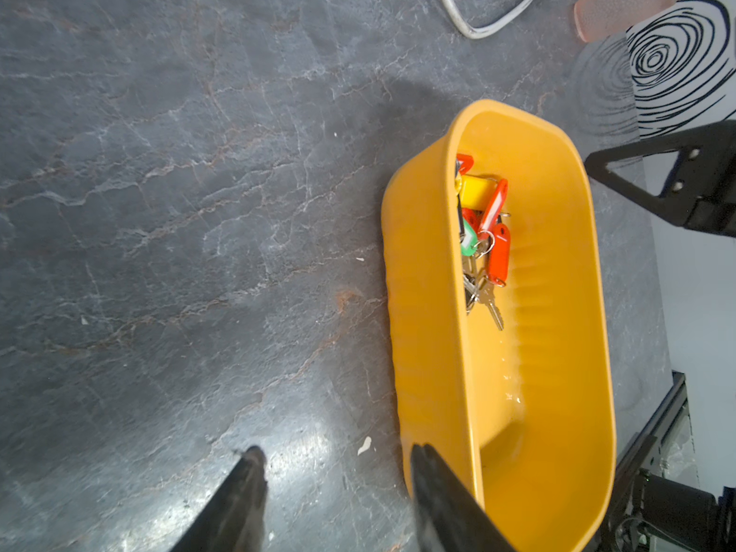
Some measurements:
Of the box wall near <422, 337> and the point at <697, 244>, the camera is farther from the point at <697, 244>.
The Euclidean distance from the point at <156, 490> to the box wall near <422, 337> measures 0.137 m.
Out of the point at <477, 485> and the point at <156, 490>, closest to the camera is the point at <156, 490>.
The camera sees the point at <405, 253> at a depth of 0.180 m.
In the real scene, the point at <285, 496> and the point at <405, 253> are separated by 0.134 m, point to point.
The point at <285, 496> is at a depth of 0.156 m.
